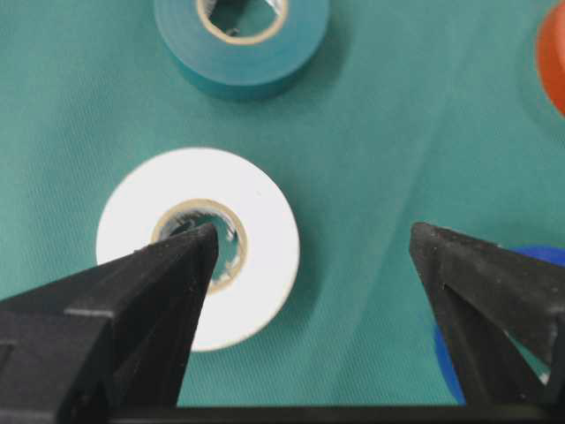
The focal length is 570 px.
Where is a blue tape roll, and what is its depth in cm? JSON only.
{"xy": [228, 71], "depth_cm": 23.2}
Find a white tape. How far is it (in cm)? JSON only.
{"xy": [192, 178], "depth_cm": 22.3}
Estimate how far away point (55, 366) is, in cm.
7.8
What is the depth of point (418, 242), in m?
0.147
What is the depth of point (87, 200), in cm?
23.7
